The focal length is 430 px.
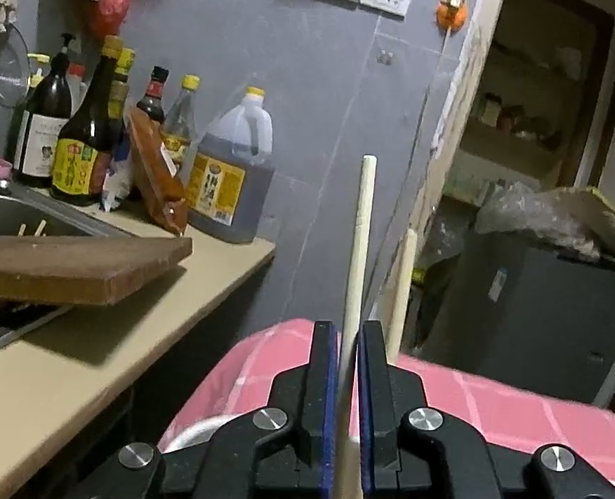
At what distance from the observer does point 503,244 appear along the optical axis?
123.3 centimetres

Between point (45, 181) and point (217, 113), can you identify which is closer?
point (45, 181)

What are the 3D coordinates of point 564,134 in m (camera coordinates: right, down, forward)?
(1.274, -0.562, 1.814)

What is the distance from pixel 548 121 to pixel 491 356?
135.3 cm

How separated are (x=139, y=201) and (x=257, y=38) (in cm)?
36.3

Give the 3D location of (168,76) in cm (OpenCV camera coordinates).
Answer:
(-26.2, -31.3, 71.9)

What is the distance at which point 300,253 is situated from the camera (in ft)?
2.593

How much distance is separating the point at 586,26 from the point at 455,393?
87.51 inches

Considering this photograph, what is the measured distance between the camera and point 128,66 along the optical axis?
729mm

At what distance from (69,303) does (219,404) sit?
0.464ft

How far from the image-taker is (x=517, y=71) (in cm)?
181.5

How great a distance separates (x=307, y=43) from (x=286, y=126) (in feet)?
0.514

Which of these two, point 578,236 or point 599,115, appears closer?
point 578,236

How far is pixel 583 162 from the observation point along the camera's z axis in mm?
1732

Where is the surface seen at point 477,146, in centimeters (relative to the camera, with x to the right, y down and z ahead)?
(82.4, -49.7, 193.9)

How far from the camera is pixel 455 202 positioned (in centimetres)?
194.1

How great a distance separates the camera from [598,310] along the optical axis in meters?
1.082

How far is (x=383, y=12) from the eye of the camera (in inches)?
26.60

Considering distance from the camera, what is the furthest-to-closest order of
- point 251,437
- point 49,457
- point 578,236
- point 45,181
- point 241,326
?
point 578,236 → point 241,326 → point 45,181 → point 49,457 → point 251,437

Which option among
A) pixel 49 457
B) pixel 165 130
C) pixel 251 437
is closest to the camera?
pixel 251 437

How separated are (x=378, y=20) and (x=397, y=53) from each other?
0.071 meters

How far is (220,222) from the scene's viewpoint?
693mm

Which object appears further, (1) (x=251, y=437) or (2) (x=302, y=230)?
(2) (x=302, y=230)
